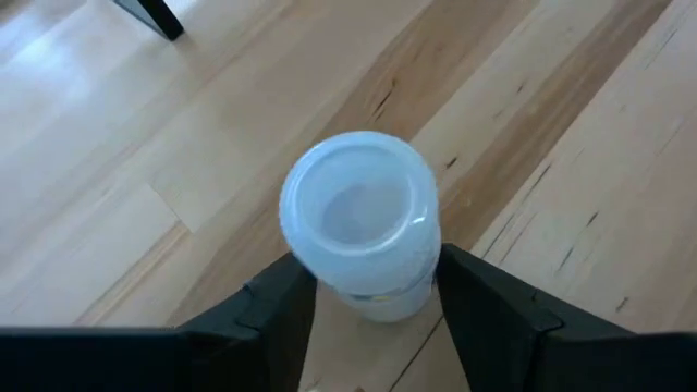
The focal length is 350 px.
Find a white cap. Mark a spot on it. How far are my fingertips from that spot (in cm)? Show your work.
Where the fingertips would meet: pixel (383, 260), depth ≈ 11.0 cm
White cap: pixel (359, 194), depth ≈ 8.6 cm
Forward = object depth − fingertip depth = 8.6 − 11.0 = -2.4 cm
Right of the fingertips ≈ -0.8 cm
Down from the fingertips ≈ -2.0 cm
Total distance = √(forward² + right² + down²) = √((-2.4)² + (-0.8)² + (-2.0)²) = 3.2 cm
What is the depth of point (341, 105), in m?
0.154
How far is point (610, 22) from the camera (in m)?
0.143
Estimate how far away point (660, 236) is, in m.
0.106
